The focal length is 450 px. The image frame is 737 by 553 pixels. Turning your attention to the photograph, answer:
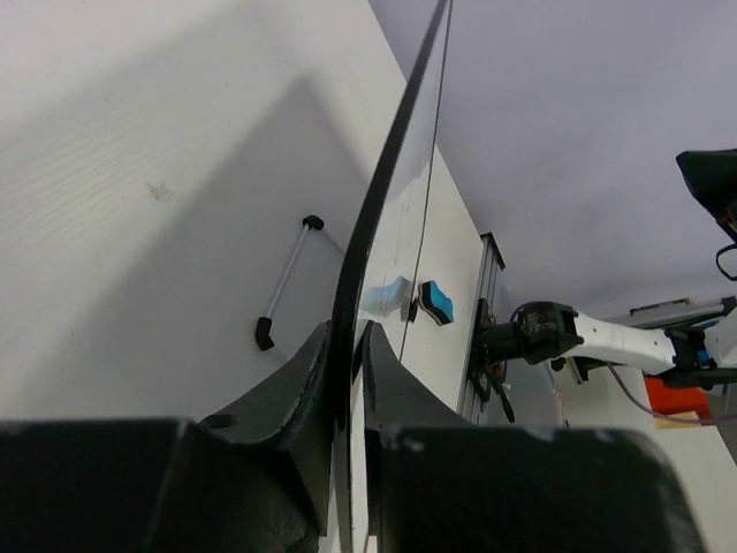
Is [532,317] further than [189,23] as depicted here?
Yes

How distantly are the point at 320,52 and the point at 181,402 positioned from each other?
45.2 centimetres

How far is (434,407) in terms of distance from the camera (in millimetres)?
83

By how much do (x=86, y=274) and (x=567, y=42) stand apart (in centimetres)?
80.4

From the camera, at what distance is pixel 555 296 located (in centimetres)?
103.8

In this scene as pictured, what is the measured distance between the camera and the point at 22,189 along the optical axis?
0.753 ft

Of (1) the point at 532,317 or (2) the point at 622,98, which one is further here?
(2) the point at 622,98

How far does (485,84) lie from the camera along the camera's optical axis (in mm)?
820

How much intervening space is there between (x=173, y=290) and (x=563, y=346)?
1.879 ft

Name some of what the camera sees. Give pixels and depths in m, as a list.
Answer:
- feet [265, 334]: 0.344 m

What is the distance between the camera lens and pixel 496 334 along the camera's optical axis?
2.436 feet

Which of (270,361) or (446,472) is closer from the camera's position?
(446,472)

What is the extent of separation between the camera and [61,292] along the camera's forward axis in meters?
0.23

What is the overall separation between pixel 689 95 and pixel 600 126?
13.4 centimetres

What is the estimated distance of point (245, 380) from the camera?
0.32 m

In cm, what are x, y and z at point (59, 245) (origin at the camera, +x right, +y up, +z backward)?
(-16.3, 1.9, -23.8)

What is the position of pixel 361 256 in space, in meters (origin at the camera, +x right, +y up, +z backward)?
(-0.001, 0.007, -0.128)

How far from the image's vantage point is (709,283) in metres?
0.92
